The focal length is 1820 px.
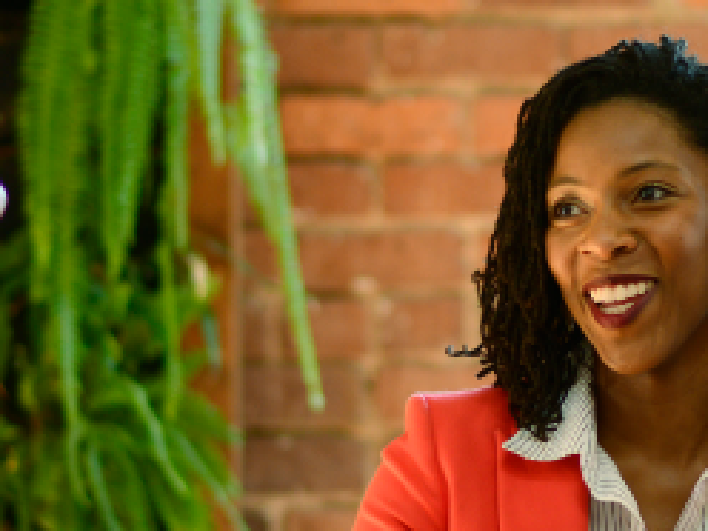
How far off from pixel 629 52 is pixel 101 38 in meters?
0.67

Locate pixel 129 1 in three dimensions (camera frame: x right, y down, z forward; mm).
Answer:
(-281, -330, 2309)

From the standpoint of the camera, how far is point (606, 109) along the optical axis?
211cm

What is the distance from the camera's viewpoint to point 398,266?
2.58 meters

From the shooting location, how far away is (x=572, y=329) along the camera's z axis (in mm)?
2149

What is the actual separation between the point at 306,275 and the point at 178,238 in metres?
0.27

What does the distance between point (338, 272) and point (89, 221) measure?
391 mm

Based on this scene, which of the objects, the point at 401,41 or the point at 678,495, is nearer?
the point at 678,495

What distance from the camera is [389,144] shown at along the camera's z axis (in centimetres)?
259

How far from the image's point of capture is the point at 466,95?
2587mm

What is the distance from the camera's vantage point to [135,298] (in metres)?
2.40

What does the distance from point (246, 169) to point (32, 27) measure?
0.32m

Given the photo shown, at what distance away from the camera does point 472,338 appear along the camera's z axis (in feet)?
8.46

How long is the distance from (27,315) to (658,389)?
2.86ft

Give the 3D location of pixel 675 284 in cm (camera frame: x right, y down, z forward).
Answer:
(36, 2, 203)

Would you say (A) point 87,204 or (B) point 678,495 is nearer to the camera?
(B) point 678,495

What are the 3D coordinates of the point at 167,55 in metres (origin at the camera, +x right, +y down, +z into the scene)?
(-0.24, -0.26, 2.32)

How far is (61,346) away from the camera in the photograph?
7.47 feet

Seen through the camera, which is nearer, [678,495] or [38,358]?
[678,495]

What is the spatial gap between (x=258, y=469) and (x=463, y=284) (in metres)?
0.39

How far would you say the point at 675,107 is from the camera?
211 centimetres
